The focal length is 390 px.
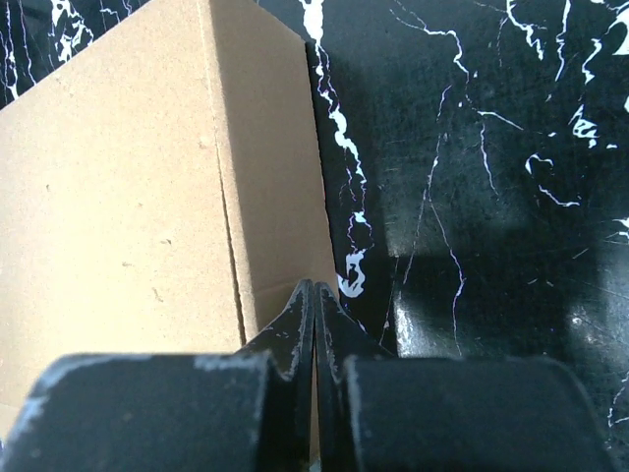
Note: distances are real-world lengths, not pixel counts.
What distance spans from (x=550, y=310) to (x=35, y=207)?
9.88 inches

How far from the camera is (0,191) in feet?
0.756

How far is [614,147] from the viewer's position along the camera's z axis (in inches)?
4.85

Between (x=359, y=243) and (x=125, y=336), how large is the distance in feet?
0.371

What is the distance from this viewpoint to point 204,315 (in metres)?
0.141

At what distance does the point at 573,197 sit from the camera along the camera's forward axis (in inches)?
5.11

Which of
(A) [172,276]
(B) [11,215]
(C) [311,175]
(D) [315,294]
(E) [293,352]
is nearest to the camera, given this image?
(E) [293,352]

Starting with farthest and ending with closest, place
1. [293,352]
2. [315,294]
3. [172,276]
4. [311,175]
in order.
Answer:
[311,175]
[172,276]
[315,294]
[293,352]

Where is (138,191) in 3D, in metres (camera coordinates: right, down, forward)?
(-0.074, -0.020, 0.157)

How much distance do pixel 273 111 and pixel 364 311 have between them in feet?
0.311

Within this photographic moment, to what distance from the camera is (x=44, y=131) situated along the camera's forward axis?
0.639 ft

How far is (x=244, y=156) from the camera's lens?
0.135 meters

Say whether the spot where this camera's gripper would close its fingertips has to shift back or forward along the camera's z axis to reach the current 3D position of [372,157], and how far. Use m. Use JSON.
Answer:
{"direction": "forward", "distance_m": 0.019}

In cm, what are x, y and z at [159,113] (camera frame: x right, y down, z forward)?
(-6.0, -4.8, 14.5)

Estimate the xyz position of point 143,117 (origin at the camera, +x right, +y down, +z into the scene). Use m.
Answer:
(-0.069, -0.048, 0.151)

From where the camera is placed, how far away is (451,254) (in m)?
0.153

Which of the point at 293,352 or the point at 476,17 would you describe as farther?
the point at 476,17

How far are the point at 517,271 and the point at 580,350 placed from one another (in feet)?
0.109

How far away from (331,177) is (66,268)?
0.468 ft

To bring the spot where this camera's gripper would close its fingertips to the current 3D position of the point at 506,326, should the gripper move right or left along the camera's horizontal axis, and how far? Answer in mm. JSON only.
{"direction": "right", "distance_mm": 73}

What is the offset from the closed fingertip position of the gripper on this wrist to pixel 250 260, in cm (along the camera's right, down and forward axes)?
(-2.1, -1.3, -1.9)

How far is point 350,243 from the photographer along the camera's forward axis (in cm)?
17.7

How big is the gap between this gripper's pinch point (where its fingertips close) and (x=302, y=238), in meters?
0.023

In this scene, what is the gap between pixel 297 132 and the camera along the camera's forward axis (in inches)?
6.59

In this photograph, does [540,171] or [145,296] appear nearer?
[540,171]
